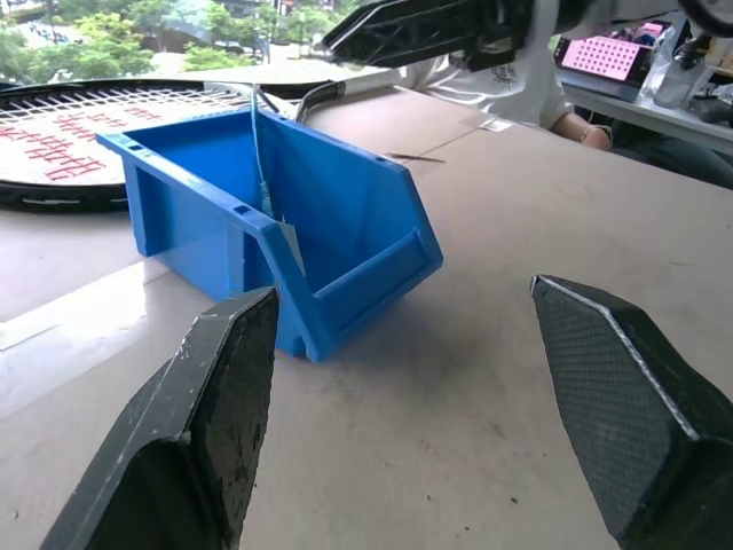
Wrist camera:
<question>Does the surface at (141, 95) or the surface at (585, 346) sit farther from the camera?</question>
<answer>the surface at (141, 95)</answer>
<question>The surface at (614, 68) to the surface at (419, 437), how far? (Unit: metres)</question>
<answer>1.358m</answer>
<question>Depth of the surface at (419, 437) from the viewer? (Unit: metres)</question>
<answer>0.210m</answer>
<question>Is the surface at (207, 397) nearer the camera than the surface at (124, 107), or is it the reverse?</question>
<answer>the surface at (207, 397)</answer>
